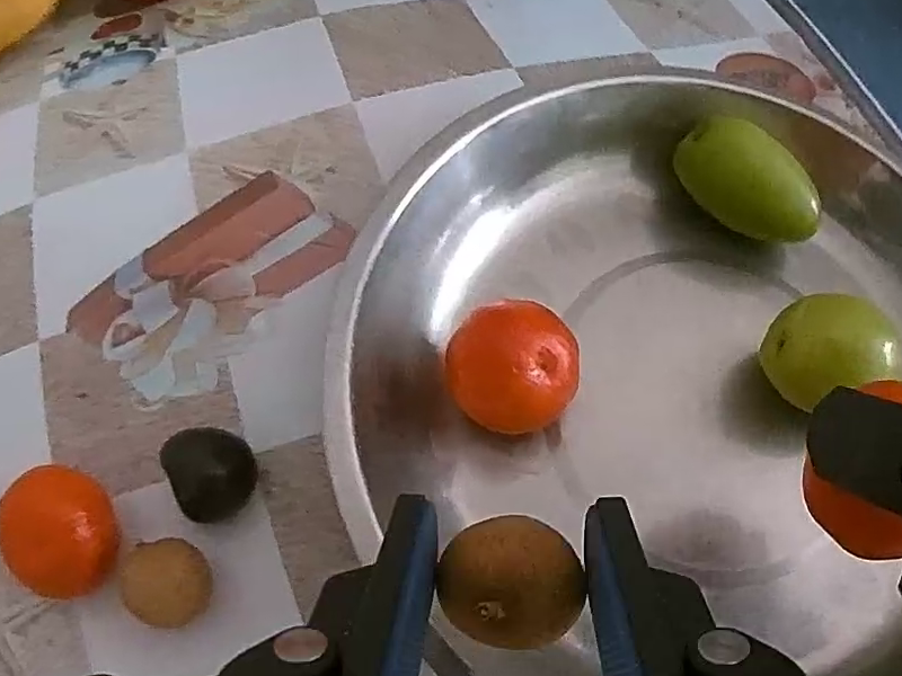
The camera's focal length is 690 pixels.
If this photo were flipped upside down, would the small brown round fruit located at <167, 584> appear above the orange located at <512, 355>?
yes

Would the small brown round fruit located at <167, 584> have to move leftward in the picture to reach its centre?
no

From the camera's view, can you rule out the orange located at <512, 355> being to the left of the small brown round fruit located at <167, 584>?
yes

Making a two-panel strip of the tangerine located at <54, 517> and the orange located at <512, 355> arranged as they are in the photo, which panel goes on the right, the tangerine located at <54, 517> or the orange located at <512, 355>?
the orange

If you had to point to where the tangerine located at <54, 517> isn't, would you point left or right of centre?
right

